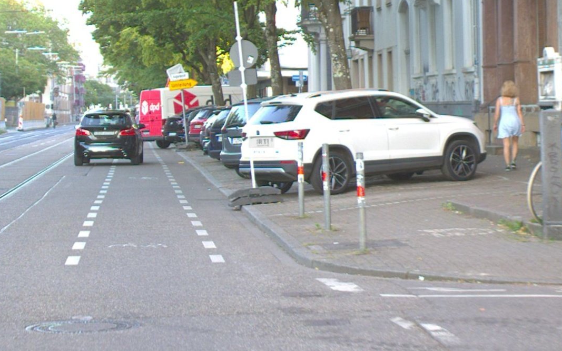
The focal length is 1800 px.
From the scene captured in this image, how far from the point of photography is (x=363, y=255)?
16868 mm

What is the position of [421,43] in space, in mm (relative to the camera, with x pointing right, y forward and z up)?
(4363, 56072, 4081)

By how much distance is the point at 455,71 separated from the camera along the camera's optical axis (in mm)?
48743

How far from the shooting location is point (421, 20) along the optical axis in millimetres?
56012

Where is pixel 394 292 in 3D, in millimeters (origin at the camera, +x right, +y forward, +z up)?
(893, 14176, -916)

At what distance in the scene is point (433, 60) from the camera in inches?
2077

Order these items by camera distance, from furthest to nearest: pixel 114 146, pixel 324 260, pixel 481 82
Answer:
pixel 114 146
pixel 481 82
pixel 324 260

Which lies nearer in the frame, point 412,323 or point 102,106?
point 412,323

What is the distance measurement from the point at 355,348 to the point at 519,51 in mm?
29715

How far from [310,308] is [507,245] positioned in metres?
4.68

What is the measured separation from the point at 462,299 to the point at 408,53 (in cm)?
4381

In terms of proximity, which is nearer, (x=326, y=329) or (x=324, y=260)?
(x=326, y=329)

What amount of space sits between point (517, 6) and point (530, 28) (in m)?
1.76

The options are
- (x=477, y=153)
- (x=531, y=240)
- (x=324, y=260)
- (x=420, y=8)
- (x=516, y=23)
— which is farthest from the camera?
(x=420, y=8)

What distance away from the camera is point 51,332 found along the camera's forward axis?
12.2 metres

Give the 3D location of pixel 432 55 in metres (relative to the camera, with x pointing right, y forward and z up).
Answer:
(4.44, 52.74, 3.49)

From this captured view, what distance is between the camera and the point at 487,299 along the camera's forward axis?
13437 mm

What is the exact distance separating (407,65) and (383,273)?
4305cm

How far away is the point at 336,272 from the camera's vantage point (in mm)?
16123

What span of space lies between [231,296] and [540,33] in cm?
2497

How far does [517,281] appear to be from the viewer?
48.4 ft

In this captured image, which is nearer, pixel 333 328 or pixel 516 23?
pixel 333 328

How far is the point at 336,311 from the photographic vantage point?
12.9 metres
